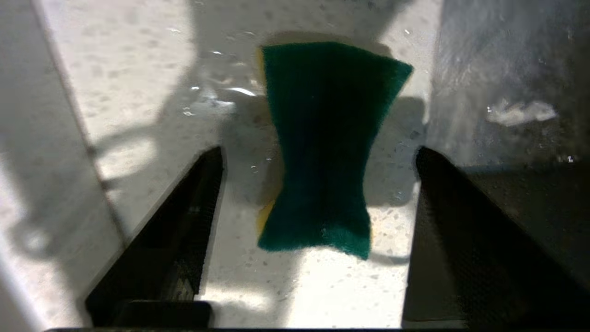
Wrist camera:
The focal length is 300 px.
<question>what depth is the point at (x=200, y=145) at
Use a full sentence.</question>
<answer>The point at (x=200, y=145) lies at roughly 142 mm from the camera.</answer>
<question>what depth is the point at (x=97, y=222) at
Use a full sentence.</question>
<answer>The point at (x=97, y=222) lies at roughly 144 mm from the camera.</answer>
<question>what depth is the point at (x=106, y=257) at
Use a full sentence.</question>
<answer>The point at (x=106, y=257) lies at roughly 149 mm from the camera.</answer>
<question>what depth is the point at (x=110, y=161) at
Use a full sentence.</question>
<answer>The point at (x=110, y=161) lies at roughly 144 mm from the camera.</answer>
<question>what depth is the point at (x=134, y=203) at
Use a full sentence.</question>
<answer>The point at (x=134, y=203) lies at roughly 154 mm from the camera.</answer>
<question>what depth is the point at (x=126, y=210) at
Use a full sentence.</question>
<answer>The point at (x=126, y=210) lies at roughly 155 mm from the camera.</answer>
